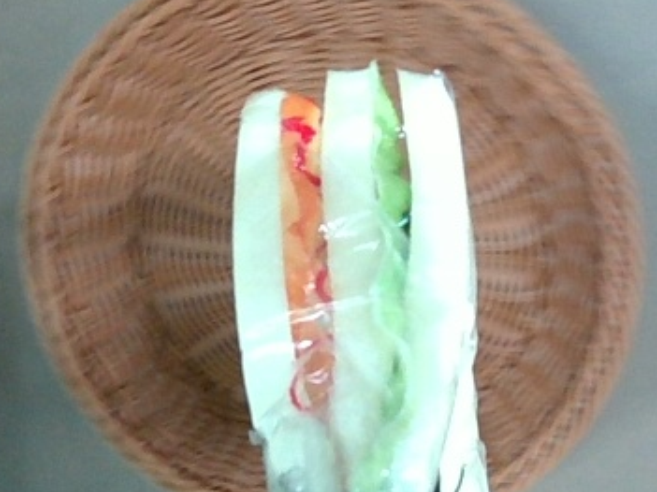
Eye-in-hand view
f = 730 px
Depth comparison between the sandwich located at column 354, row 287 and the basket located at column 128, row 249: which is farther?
The basket
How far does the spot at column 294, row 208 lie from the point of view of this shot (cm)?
15.5 centimeters
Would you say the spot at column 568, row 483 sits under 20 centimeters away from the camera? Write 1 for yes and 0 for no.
0
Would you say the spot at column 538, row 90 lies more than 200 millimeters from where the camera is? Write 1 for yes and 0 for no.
1
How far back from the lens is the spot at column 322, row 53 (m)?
0.357 meters
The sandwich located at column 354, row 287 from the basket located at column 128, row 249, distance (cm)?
28.5 centimeters
